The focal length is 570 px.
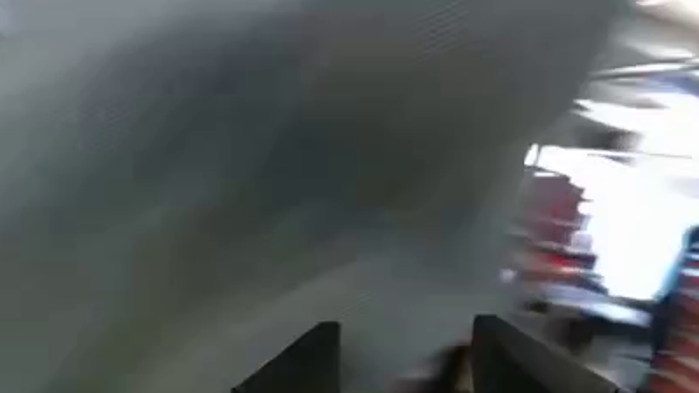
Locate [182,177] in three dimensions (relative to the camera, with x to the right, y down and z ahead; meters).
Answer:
(-0.031, -0.003, 0.106)

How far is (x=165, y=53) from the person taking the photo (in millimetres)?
100

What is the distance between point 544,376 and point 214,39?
0.076 m

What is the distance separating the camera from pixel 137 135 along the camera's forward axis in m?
0.102

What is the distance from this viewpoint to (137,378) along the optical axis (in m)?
0.113

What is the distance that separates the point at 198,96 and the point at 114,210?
26 millimetres

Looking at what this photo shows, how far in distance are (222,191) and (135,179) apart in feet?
0.051

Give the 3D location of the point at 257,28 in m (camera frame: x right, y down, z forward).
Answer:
(-0.016, -0.029, 0.101)

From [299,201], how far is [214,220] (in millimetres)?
17

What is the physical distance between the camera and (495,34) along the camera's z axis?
0.353 feet

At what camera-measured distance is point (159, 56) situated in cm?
10.0

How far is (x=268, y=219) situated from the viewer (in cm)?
10.9

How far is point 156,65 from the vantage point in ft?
0.330

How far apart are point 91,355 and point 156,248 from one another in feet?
0.082

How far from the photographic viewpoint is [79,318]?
107 mm

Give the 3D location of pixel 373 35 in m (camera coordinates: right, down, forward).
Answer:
(0.004, -0.028, 0.104)

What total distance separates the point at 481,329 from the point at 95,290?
7.2cm

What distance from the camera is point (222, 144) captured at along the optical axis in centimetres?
10.5
